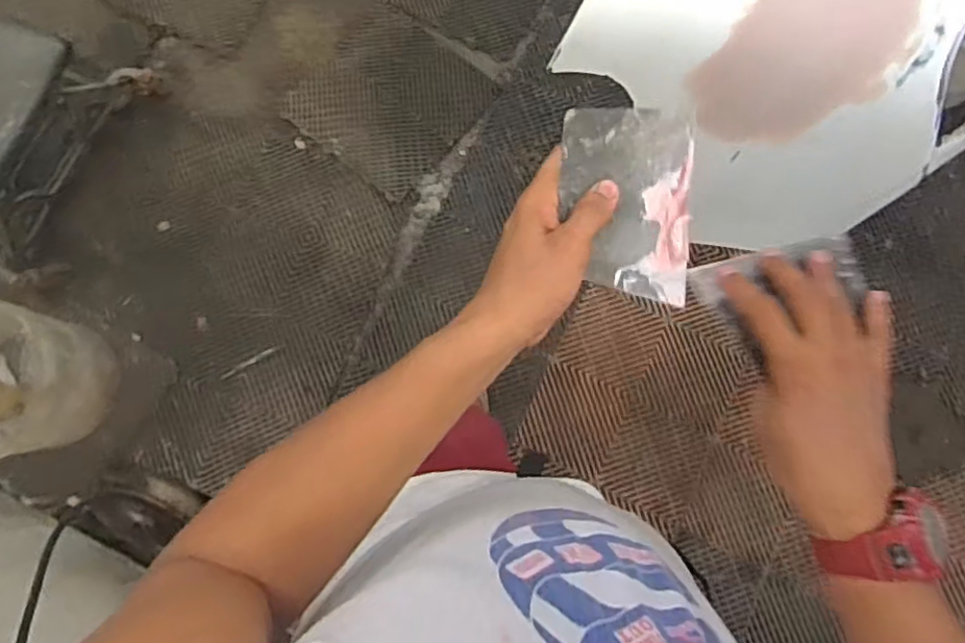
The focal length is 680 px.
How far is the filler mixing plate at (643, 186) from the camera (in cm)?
48.6
